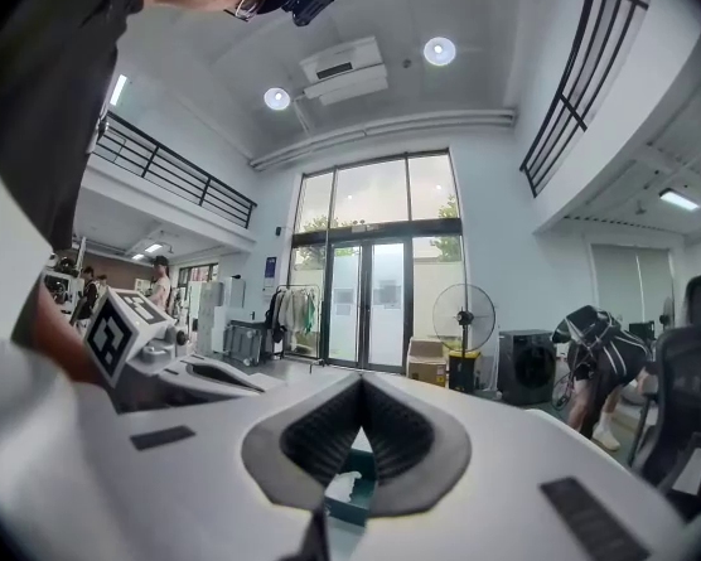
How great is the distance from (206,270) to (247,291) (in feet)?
8.078

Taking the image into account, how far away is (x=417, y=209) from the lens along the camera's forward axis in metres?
3.498

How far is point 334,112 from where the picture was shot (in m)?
3.814

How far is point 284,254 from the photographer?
4176 mm

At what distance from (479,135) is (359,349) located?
203.44 inches

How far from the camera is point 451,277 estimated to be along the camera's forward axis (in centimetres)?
310.8

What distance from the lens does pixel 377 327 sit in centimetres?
342.7

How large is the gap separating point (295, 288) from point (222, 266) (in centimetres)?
273.3

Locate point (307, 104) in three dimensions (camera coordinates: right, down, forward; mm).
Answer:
(-1103, -4245, 3552)

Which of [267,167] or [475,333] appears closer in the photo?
[475,333]

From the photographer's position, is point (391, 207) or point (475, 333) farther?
point (391, 207)

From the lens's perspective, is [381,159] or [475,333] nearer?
[475,333]

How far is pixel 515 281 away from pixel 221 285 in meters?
6.090

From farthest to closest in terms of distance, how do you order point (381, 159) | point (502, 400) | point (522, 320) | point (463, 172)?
1. point (381, 159)
2. point (463, 172)
3. point (522, 320)
4. point (502, 400)

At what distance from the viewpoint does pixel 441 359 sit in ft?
7.645

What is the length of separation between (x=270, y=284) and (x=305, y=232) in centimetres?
141.8

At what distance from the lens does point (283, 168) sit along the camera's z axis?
467.7cm

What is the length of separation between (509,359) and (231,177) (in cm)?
643.3

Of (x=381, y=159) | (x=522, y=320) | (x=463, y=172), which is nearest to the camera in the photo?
(x=522, y=320)

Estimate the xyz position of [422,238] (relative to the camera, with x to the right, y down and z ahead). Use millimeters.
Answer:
(1362, -786, 3384)

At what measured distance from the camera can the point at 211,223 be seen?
11.437 feet

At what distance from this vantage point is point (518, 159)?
102.00 inches

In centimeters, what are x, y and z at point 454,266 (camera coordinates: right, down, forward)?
(185.8, -24.7, 312.0)
